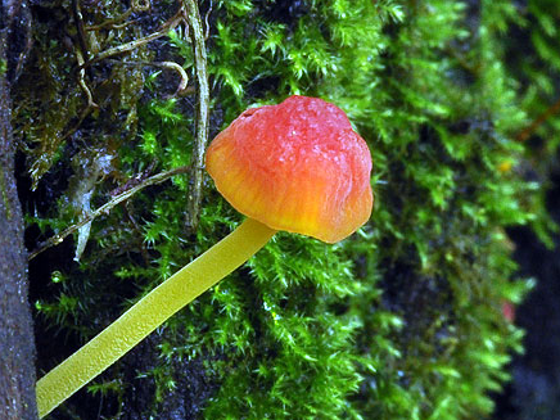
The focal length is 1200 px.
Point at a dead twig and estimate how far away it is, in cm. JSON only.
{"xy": [108, 207], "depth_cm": 5.6}
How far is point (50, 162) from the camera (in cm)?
5.5
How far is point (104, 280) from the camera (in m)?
0.058
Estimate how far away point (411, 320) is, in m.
0.068
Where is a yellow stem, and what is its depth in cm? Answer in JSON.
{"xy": [150, 315], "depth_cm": 5.5}
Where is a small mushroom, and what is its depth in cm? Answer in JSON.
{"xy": [271, 197], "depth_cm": 5.2}
